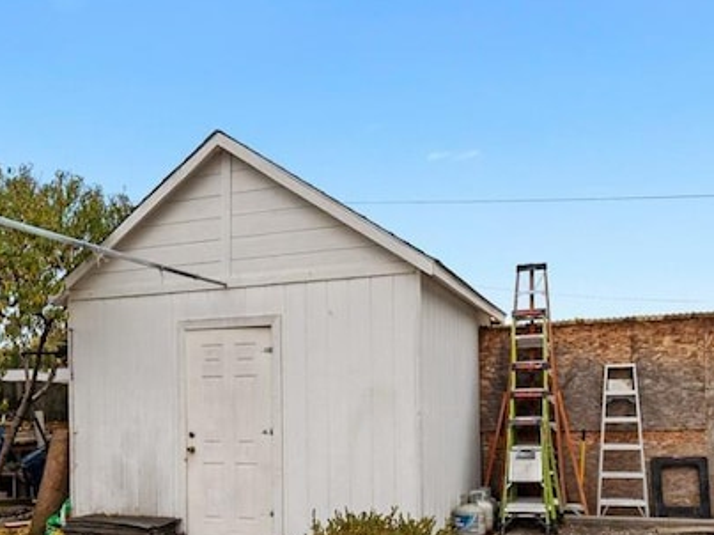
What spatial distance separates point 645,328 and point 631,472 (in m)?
1.70

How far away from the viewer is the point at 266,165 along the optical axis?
7406 mm

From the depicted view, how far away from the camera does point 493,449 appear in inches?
338

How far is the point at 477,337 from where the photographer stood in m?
9.13

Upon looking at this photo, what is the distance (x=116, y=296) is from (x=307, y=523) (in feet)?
10.8

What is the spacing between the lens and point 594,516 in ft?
27.1

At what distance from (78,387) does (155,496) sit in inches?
62.4

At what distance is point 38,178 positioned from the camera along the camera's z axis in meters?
9.98

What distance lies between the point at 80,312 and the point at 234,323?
2.09 metres

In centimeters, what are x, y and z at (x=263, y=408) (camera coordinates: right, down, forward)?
(-92, 139, 738)

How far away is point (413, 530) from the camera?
4.98 meters

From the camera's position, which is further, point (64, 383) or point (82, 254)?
point (64, 383)

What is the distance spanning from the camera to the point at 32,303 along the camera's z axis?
8964 millimetres

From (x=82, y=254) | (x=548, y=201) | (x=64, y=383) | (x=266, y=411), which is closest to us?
(x=266, y=411)

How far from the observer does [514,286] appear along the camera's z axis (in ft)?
30.3

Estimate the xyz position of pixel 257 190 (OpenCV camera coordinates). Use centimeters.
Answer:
(-99, -78, 761)

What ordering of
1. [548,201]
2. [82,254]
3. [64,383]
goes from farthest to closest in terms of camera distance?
1. [548,201]
2. [64,383]
3. [82,254]

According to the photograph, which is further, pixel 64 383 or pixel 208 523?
pixel 64 383

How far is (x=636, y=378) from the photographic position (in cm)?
849

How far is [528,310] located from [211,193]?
13.1 ft

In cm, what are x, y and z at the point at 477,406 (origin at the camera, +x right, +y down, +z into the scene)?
(148, 170, 892)

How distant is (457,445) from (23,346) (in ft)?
19.6
